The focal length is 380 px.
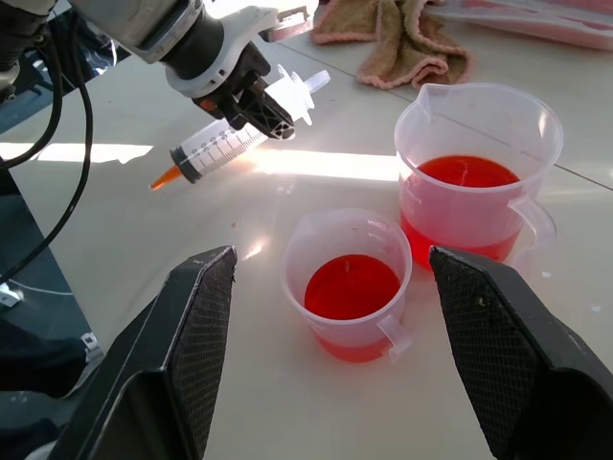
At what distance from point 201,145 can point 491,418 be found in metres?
0.300

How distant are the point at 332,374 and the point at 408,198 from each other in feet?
0.440

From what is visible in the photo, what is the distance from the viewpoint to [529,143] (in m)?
0.242

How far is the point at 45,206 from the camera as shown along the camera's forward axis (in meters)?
0.426

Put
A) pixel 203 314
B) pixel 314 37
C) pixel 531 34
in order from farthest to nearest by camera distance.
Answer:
pixel 314 37, pixel 531 34, pixel 203 314

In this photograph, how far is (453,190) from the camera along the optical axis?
20.9 cm

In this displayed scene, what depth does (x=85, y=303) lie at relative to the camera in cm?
34.6

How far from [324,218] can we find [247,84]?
11.8 centimetres

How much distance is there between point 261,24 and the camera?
0.247 meters

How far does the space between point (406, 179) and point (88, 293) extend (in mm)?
307

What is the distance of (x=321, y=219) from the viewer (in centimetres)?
24.2

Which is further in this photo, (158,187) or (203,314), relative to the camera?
(158,187)

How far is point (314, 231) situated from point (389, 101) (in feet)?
0.801

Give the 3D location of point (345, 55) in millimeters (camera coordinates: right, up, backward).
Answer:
(55, 225, -486)

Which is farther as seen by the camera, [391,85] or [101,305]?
[391,85]

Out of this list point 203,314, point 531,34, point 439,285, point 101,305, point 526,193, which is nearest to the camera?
point 203,314

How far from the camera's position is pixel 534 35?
41.3 centimetres

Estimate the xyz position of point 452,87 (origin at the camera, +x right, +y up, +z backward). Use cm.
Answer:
(9.9, 9.3, -24.7)

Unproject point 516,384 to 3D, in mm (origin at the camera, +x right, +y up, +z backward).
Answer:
(36, -26, -62)

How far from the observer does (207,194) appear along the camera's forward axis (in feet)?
1.273

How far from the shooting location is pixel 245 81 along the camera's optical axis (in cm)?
27.3

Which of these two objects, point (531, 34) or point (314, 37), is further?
point (314, 37)
